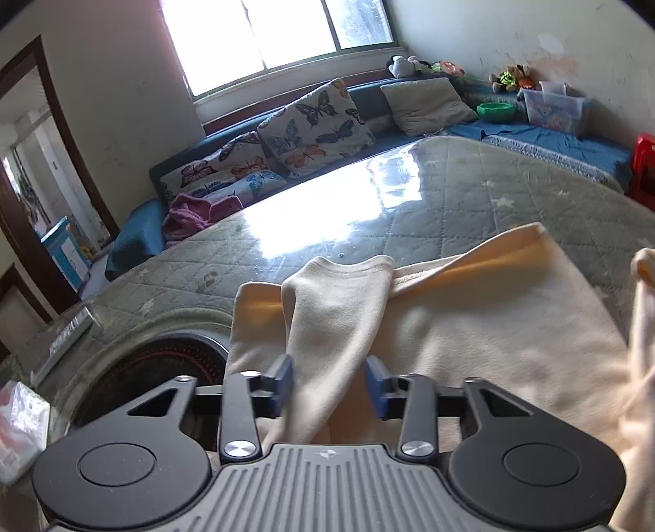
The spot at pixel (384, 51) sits 2.189 m from the camera.
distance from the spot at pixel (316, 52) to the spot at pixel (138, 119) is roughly 1.694 m
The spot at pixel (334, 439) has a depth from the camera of 0.146 m.
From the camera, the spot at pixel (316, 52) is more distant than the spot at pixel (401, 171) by 1.697 m.
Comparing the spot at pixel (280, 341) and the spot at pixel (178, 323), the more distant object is the spot at pixel (178, 323).
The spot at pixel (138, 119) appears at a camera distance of 1.337 m.
